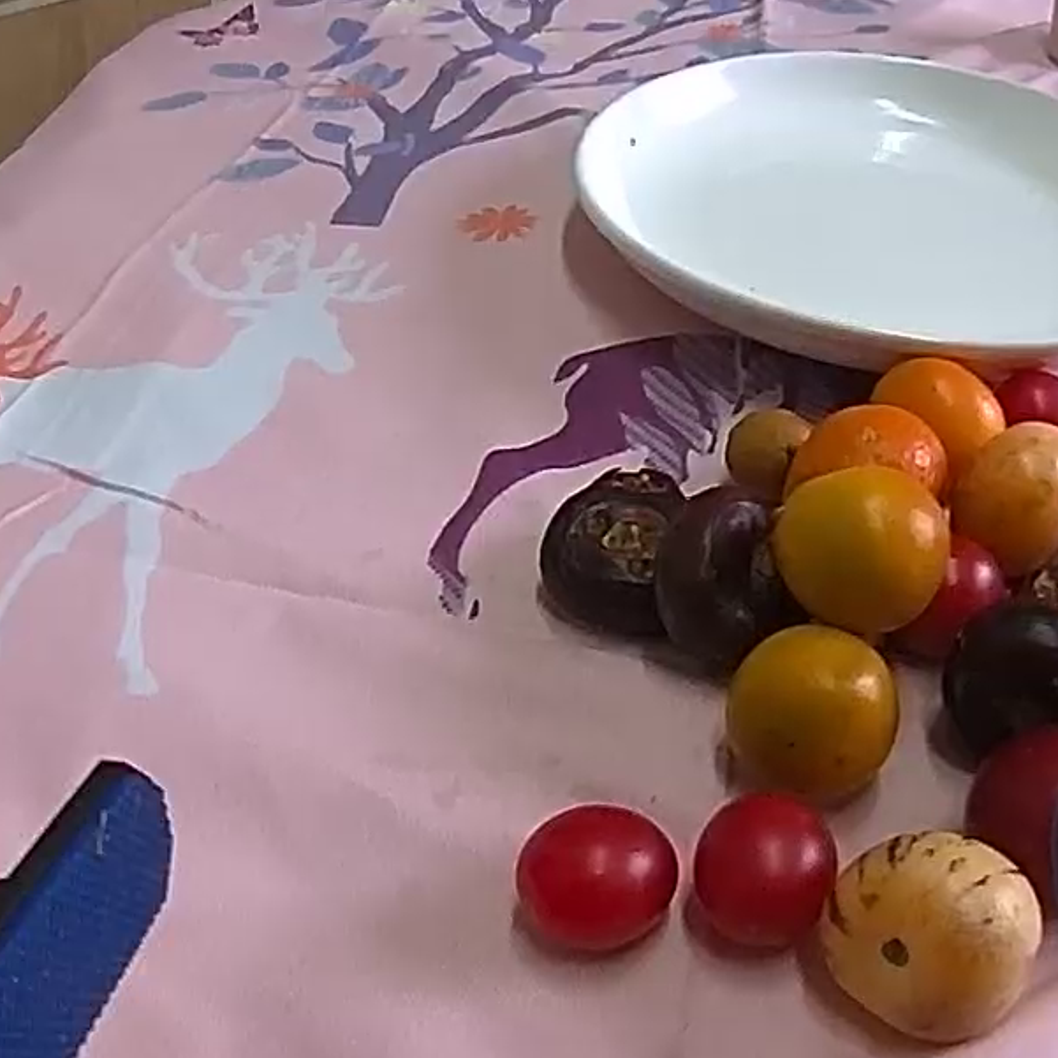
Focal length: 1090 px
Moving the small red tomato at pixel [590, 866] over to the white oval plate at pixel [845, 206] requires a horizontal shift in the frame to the right.
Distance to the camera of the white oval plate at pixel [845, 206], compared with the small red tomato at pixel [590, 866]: farther.
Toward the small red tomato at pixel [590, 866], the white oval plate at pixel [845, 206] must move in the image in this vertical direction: down.
